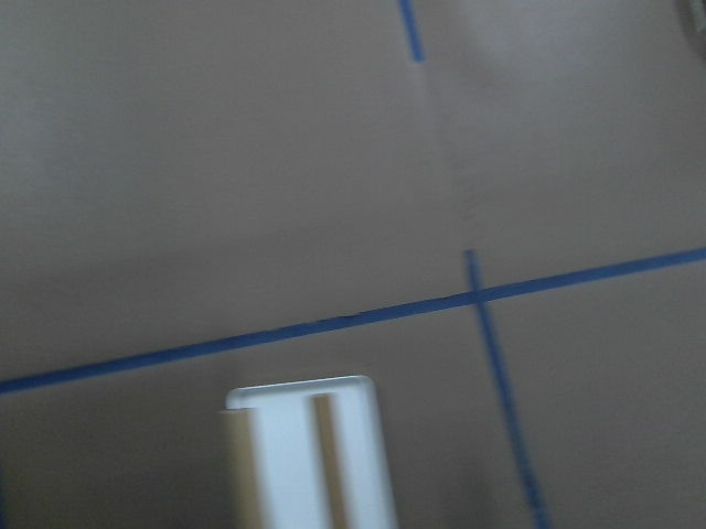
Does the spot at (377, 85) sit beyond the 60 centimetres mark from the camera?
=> no
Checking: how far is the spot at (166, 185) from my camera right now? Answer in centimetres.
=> roughly 42.9 centimetres
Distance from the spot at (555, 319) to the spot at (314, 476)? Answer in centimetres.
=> roughly 21.7 centimetres
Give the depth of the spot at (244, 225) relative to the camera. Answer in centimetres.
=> roughly 41.8 centimetres
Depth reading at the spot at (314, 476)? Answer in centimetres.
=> roughly 38.7 centimetres
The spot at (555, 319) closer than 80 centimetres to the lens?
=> yes
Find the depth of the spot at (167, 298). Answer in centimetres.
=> roughly 41.7 centimetres
